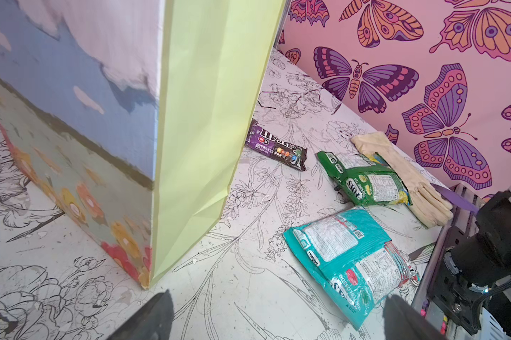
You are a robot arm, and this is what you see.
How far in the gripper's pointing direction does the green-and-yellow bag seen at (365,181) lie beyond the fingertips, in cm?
30.4

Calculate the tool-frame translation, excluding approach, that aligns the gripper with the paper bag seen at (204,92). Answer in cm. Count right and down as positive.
-4.3, -6.4

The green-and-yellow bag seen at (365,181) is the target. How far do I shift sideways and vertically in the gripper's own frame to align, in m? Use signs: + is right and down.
0.152, 0.114

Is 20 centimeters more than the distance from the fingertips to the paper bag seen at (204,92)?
Yep

